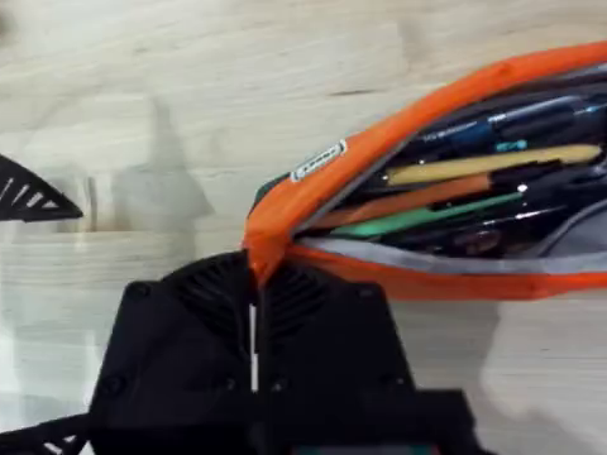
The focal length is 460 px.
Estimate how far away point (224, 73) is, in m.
0.35
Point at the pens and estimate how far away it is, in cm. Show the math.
Location: (473, 171)
Edges: (384, 178), (597, 150)
Size in pixels = sqrt((597 - 384)**2 + (178 - 150)**2) = 215 px
Physical size ~ 11.1 cm
Distance = focal length * physical size / size in pixels = 460 * 11.1 / 215 = 23.7 cm
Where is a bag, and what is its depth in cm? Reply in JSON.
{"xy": [434, 190], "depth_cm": 24.5}
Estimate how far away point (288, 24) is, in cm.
33.4
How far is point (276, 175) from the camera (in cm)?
33.0
